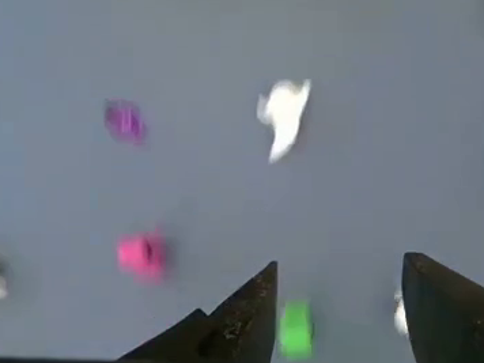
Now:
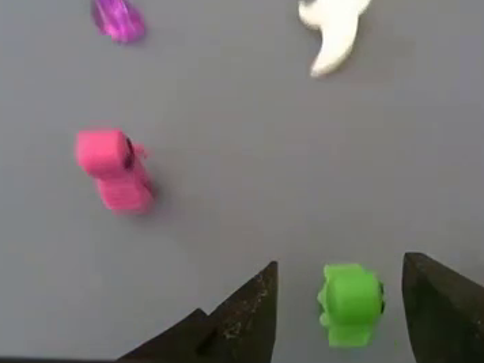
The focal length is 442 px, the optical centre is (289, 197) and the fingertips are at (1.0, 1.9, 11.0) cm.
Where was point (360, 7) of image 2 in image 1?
[300, 107]
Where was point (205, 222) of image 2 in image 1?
[204, 276]
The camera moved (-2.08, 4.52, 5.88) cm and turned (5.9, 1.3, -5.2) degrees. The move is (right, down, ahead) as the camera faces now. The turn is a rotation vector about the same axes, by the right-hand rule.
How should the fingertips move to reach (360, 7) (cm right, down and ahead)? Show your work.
Match in image 1: (300, 107)
Lens distortion: small
Without the rotation = (300, 107) rotated by (-5.9, -1.3, 5.2) degrees = (296, 154)
Shift in y = 154 - 7 = 147 px
Pixels from centre = 154 - 197 = -43 px
Depth = (focal length * move down - pixels from centre * move ahead) / shift = (442 * 4.52 - (-43) * 5.88) / 147 = (1997.84 - (-252.84)) / 147 = 2250.68 / 147 = 15.3 cm
Right of the camera = (x - centre x) * depth / focal length = (360 - 289) * 15.3 / 442 = 2.5 cm
Down from the camera = (y - centre y) * depth / focal length = (7 - 197) * 15.3 / 442 = -6.6 cm
From the fingertips = (right, down, depth) - fingertips = (2.5, -6.6, 15.3) - (1.0, 1.9, 11.0) = (1.5, -8.5, 4.3) cm
Between the fingers? no
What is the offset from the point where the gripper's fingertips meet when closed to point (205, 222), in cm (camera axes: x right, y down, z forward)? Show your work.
Match in image 1: (204, 276)
Lens distortion: small
Without the rotation = (204, 276) rotated by (-5.9, -1.3, 5.2) degrees = (182, 316)
Shift in y = 316 - 222 = 94 px
Pixels from centre = 316 - 197 = 119 px
Depth = (focal length * move down - pixels from centre * move ahead) / shift = (442 * 4.52 - 119 * 5.88) / 94 = (1997.84 - 699.72) / 94 = 1298.12 / 94 = 13.8 cm
Right of the camera = (x - centre x) * depth / focal length = (205 - 289) * 13.8 / 442 = -2.6 cm
Down from the camera = (y - centre y) * depth / focal length = (222 - 197) * 13.8 / 442 = 0.8 cm
From the fingertips = (right, down, depth) - fingertips = (-2.6, 0.8, 13.8) - (1.0, 1.9, 11.0) = (-3.6, -1.1, 2.8) cm
Between the fingers? no
